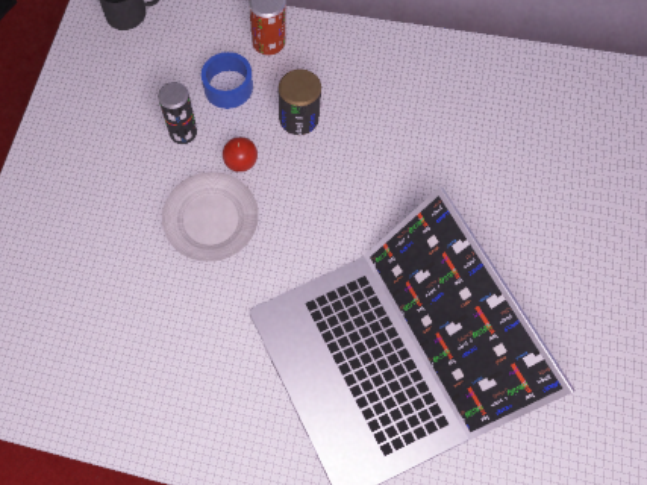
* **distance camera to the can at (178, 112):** 117.0 centimetres.
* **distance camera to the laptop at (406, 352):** 115.0 centimetres.
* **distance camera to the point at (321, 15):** 139.1 centimetres.
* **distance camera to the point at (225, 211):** 122.9 centimetres.
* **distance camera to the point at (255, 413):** 111.5 centimetres.
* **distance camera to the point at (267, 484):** 108.0 centimetres.
